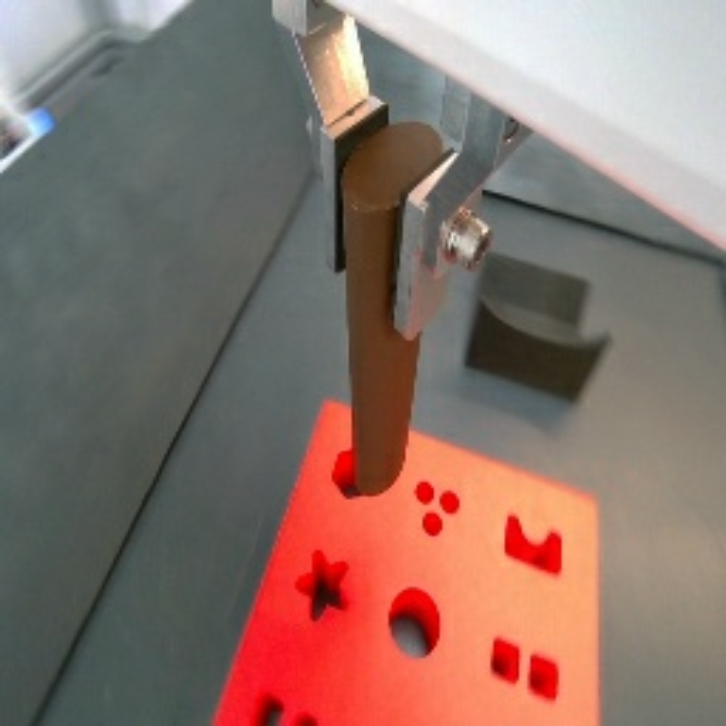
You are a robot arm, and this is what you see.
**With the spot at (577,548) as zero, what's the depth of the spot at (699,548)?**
0.052 m.

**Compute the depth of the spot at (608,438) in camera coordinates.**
0.432 m.

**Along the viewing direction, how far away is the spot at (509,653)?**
0.302 m.

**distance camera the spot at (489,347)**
0.445 m.

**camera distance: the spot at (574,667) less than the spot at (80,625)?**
Yep.

